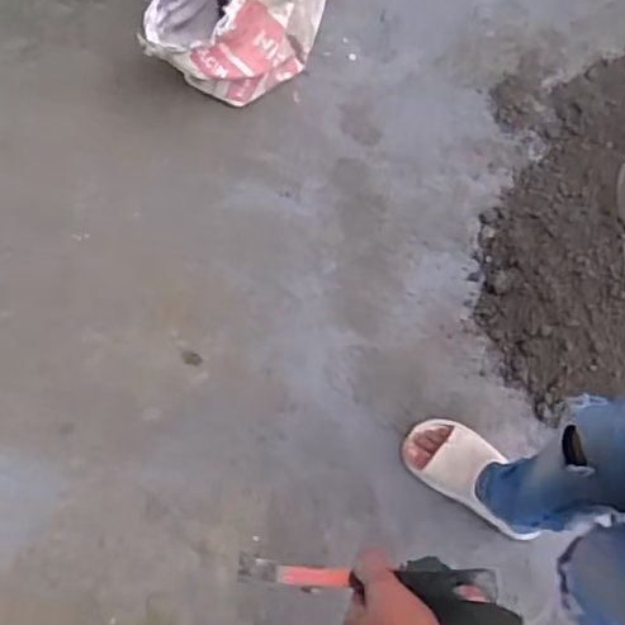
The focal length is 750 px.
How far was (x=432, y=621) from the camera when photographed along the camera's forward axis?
519mm

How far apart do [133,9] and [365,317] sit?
0.734m

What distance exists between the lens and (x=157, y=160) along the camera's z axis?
1360 millimetres

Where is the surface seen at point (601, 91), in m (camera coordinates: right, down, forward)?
(0.549, -0.420, 1.408)

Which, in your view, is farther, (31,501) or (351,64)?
(351,64)

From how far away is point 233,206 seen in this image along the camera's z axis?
4.552 feet

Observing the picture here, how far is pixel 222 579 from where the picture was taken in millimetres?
1245

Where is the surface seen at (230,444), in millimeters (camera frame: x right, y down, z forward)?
(-141, 223, 1295)

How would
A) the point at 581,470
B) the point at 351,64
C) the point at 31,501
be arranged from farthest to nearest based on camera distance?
1. the point at 351,64
2. the point at 31,501
3. the point at 581,470

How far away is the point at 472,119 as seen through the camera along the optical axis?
4.776ft

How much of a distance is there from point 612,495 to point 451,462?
0.437m

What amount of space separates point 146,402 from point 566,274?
75.4cm

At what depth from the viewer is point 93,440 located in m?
1.233

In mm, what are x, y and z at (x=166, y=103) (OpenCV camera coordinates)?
(-275, -396, 1389)

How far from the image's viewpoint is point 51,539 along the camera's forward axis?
1.186m

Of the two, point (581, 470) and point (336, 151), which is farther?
point (336, 151)

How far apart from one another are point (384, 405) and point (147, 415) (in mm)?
411

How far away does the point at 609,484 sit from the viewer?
82.5cm

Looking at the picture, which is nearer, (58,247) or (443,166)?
(58,247)

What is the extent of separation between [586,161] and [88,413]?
39.25 inches

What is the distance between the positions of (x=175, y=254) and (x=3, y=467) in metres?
0.449

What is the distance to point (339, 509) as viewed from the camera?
1306 millimetres

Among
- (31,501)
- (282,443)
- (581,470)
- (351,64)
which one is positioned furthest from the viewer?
(351,64)
